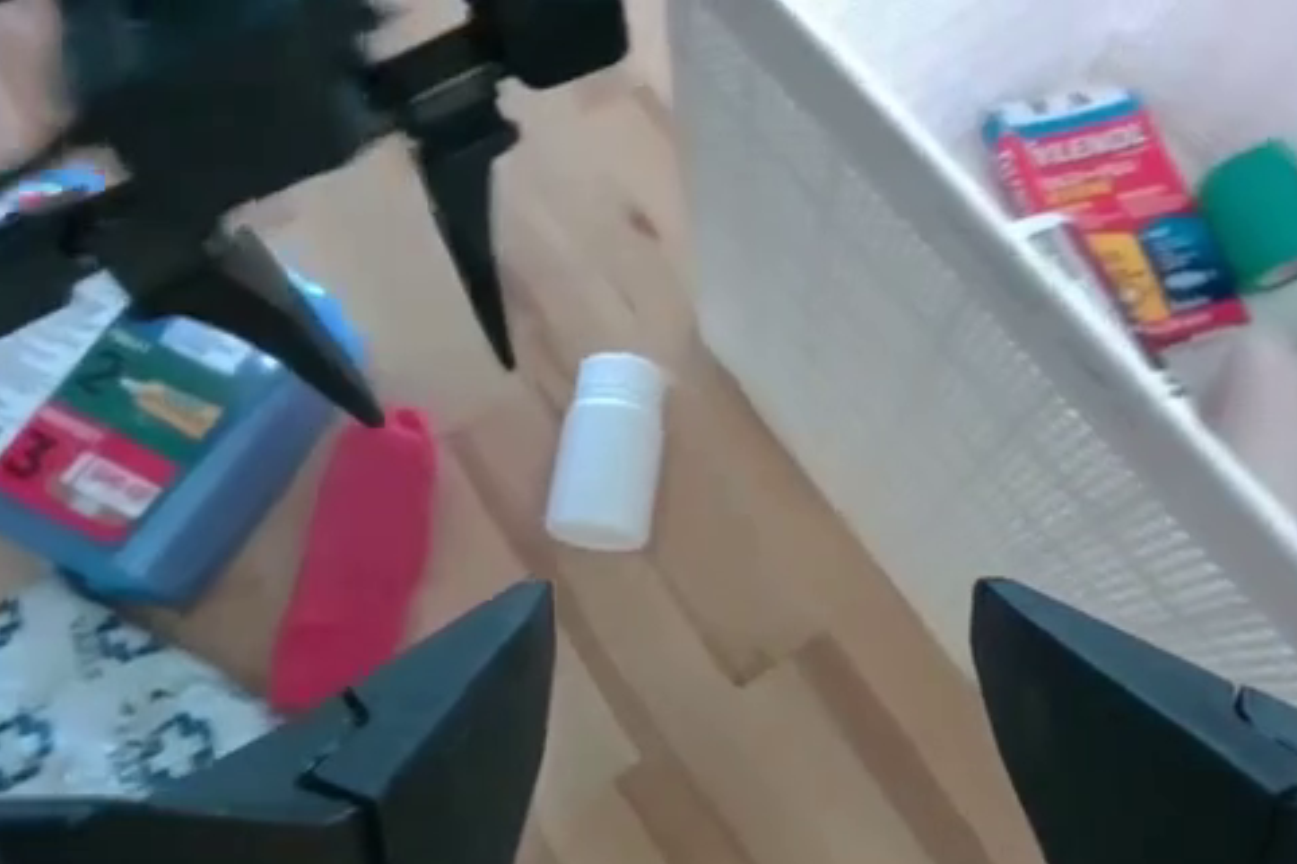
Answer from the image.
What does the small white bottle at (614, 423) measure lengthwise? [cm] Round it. approximately 8 centimetres
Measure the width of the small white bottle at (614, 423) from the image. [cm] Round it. approximately 4 centimetres
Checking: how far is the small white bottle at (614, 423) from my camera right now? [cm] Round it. approximately 35 centimetres
